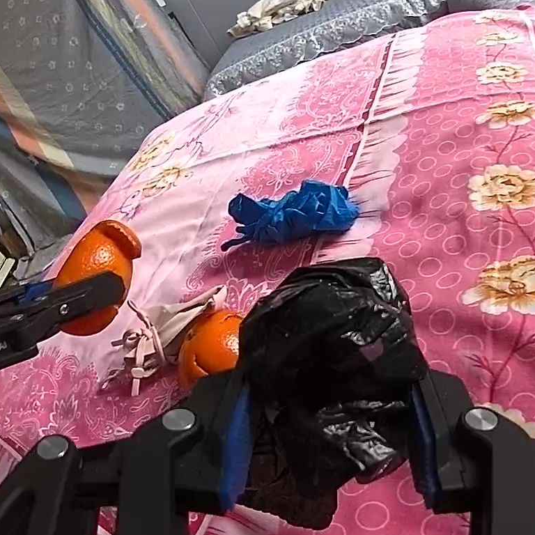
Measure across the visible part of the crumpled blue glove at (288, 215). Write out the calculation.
True size ~ 3.7 cm
Edges: (284, 194), (293, 241)
Size in the image = sqrt((293 - 284)**2 + (241 - 194)**2) = 48 px
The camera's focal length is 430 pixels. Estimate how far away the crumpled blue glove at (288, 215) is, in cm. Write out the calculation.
Depth = focal length * true size / size in the image = 430 * 3.7 / 48 = 33.1 cm
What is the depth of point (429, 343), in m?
0.21
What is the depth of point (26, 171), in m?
2.11
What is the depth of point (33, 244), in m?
2.45
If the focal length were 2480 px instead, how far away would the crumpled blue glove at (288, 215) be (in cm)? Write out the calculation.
Depth = focal length * true size / size in the image = 2480 * 3.7 / 48 = 191.2 cm
